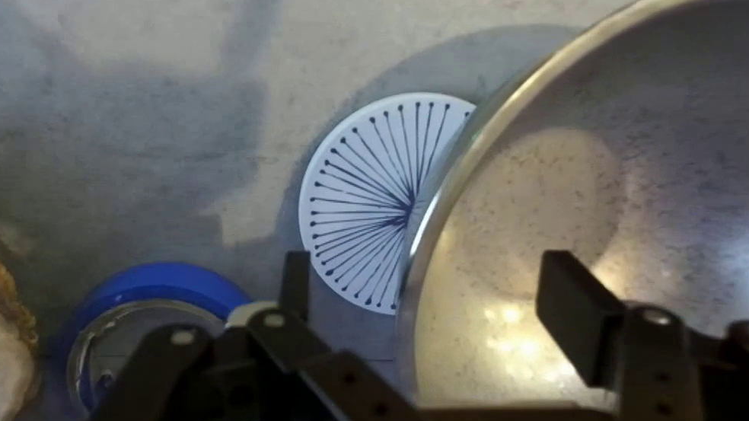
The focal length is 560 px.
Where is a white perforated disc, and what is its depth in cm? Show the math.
Location: (358, 209)
Endpoints: (331, 289), (411, 93)
Size in the image = √((411 - 331)² + (289 - 93)²) = 212 px
Physical size ≈ 9.4 cm
Distance = focal length · physical size / size in the image = 560 · 9.4 / 212 = 24.8 cm
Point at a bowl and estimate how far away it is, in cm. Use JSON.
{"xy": [594, 164], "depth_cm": 25.3}
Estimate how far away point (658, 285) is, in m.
0.27
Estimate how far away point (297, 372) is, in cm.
9.6
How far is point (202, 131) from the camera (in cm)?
23.8
